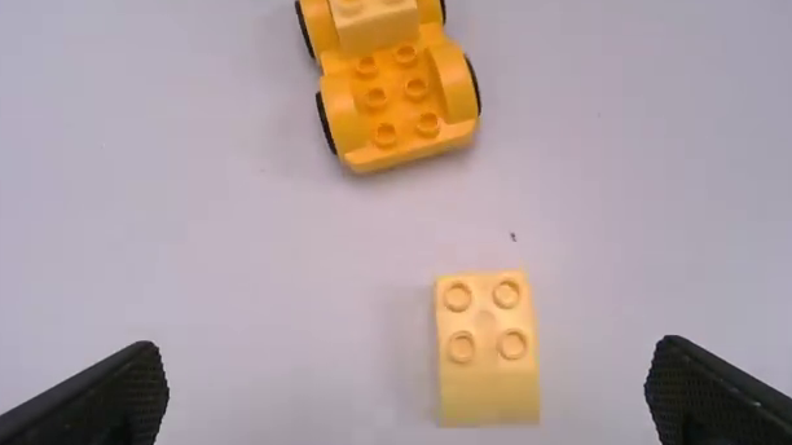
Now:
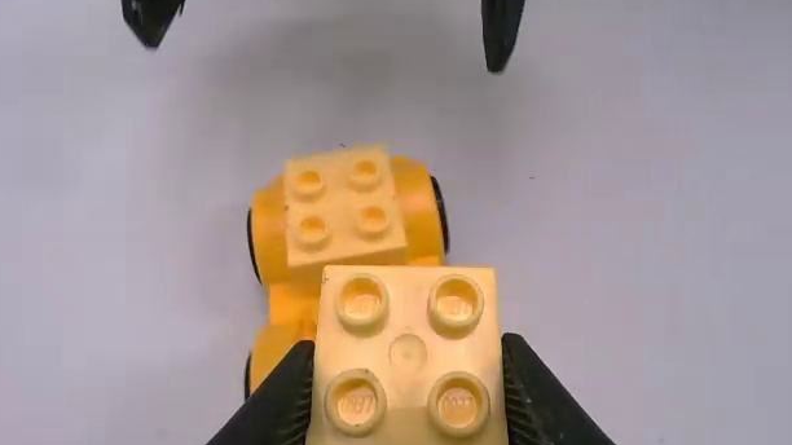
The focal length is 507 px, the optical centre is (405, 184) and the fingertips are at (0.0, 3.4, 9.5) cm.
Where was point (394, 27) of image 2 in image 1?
out of view
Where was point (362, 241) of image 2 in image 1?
[385, 5]
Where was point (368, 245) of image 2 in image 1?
[389, 7]
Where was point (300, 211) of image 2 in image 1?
out of view
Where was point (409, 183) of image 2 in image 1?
out of view
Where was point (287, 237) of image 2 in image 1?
[332, 9]
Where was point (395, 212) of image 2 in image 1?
out of view
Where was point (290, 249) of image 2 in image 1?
[336, 17]
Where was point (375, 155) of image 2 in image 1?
out of view
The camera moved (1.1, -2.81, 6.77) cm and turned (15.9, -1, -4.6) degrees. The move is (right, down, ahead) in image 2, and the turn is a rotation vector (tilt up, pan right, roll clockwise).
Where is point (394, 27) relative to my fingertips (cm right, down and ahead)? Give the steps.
Match in image 1: out of view, so can't triangulate
Depth by eye ≈ 25.5 cm
Right of the camera = (x − centre x) × depth / focal length = (394 − 405) × 25.5 / 507 = -0.6 cm
Down from the camera = (y − centre y) × depth / focal length = (27 − 184) × 25.5 / 507 = -7.9 cm
Offset = (right, down, depth) − fingertips = (-0.6, -7.9, 25.5) − (0.0, 3.4, 9.5) = (-0.6, -11.3, 16.0) cm
Would closing now pinch that exact spot? no
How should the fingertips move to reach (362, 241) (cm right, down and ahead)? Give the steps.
Match in image 1: (385, 5)
Lens distortion: small
With the camera's turn undone = (385, 5) rotated by (-15.9, 1, 4.6) degrees = (403, 152)
Shift in y = 152 − 241 = -89 px
Pixels from centre = 152 − 184 = -32 px
Depth = (focal length × move down − pixels from centre × move ahead) / shift = (507 × (-2.81) − (-32) × 6.77) / (-89) = (-1424.67 − (-216.64)) / (-89) = -1208.03 / (-89) = 13.6 cm
Right of the camera = (x − centre x) × depth / focal length = (362 − 405) × 13.6 / 507 = -1.2 cm
Down from the camera = (y − centre y) × depth / focal length = (241 − 184) × 13.6 / 507 = 1.5 cm
Offset = (right, down, depth) − fingertips = (-1.2, 1.5, 13.6) − (0.0, 3.4, 9.5) = (-1.2, -1.9, 4.1) cm
Would closing now pinch that exact spot? no
